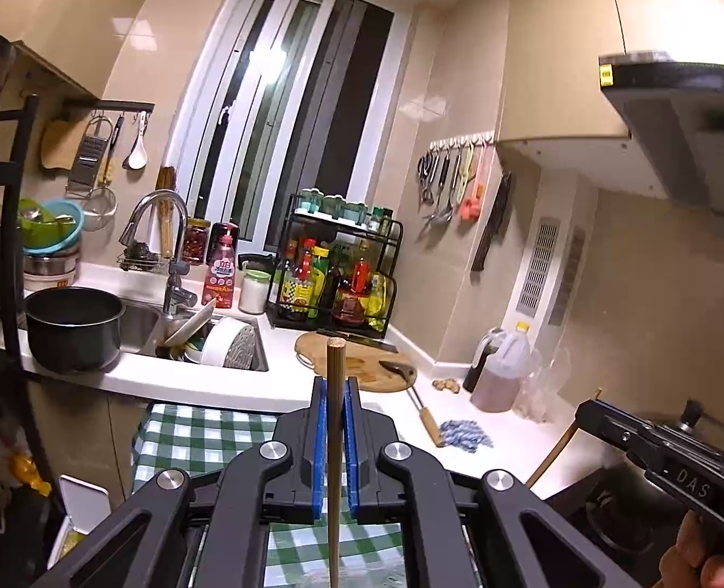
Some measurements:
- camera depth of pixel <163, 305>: 0.918 meters
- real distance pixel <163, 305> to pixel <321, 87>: 0.989 meters
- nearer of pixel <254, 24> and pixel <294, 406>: pixel <294, 406>
